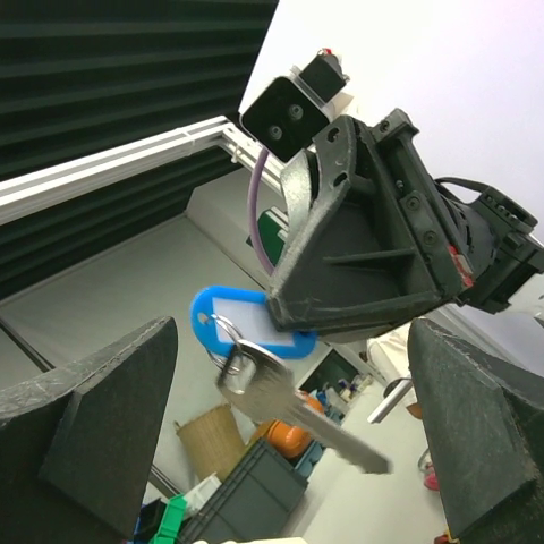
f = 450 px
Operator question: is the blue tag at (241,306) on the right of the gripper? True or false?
False.
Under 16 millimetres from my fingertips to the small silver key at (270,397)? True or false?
False.
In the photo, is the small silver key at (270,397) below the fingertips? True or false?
True.
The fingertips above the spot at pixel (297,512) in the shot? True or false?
True.
